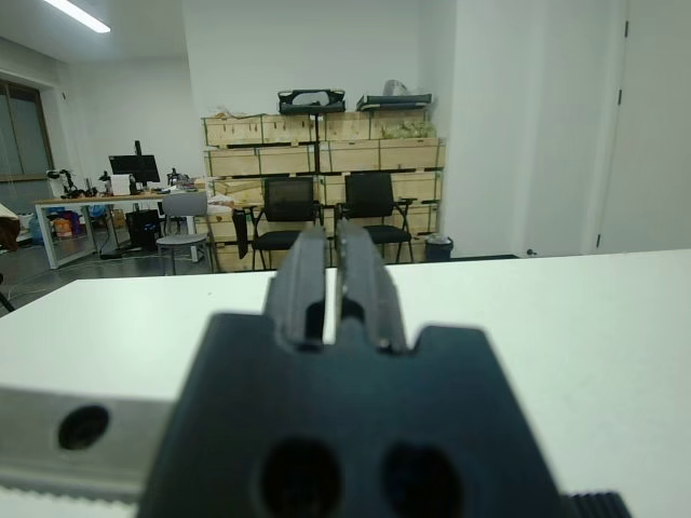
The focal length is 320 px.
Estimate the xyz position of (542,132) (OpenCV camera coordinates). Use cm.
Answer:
(156.4, -93.1, 229.5)

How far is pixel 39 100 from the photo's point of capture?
3.931 meters

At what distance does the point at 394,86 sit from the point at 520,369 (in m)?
2.910

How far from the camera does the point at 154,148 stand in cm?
399.8

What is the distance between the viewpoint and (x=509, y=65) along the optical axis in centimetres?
221.0

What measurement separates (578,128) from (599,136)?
0.540ft

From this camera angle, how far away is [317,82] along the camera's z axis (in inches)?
108.50

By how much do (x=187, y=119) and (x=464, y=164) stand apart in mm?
3293

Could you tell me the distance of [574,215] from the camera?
94.89 inches

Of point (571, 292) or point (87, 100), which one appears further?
point (87, 100)

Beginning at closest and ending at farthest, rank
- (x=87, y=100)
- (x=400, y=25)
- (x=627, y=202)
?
(x=627, y=202) → (x=400, y=25) → (x=87, y=100)

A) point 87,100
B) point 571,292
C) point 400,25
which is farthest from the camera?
point 87,100

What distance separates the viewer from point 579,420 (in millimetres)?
244

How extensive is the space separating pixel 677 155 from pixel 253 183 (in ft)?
9.065

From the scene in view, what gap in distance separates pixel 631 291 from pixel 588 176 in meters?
2.463

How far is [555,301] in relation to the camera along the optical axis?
449 mm

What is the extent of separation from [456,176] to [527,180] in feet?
1.707

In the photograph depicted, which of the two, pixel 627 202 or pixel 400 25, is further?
pixel 400 25

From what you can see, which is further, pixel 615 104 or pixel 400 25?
pixel 400 25

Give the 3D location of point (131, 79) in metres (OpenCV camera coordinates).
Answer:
(-2.334, -2.170, 3.779)

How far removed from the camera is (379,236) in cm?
239.5

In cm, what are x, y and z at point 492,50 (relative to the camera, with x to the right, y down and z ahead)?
(115.2, -145.9, 218.9)

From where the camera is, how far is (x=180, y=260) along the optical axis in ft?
9.586
